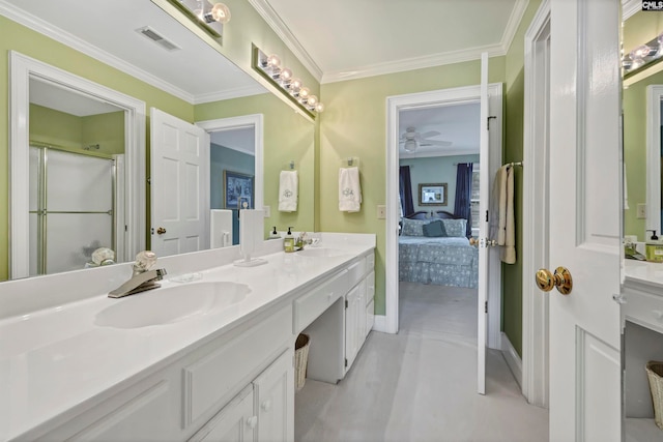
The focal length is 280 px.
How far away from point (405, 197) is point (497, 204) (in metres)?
4.33

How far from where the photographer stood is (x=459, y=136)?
16.1ft

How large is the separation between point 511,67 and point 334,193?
171cm

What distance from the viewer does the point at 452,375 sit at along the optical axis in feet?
6.26

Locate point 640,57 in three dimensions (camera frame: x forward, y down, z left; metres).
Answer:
(0.49, -0.29, -0.54)

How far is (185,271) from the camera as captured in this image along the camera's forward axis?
131 cm

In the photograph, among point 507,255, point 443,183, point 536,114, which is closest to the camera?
point 536,114

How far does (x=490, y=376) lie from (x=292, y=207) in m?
1.88

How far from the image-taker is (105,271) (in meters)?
0.99

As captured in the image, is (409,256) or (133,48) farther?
(409,256)

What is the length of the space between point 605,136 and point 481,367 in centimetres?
156

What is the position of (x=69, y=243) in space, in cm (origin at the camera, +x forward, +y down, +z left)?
(92, 7, 86)

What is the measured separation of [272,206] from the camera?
207 centimetres

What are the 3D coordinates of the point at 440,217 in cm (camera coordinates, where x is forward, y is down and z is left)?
(613, -7, -239)

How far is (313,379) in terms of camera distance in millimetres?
1831

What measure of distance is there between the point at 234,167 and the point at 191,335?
1224 mm

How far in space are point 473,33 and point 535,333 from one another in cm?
212

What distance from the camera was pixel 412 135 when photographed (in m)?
4.59

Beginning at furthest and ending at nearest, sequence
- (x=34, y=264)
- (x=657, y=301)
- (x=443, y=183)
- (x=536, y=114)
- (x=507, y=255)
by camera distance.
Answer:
(x=443, y=183) > (x=507, y=255) > (x=536, y=114) > (x=34, y=264) > (x=657, y=301)

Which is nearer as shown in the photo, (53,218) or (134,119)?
(53,218)

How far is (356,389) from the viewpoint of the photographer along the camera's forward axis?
173 centimetres

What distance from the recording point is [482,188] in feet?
5.40

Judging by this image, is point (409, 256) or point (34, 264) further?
point (409, 256)
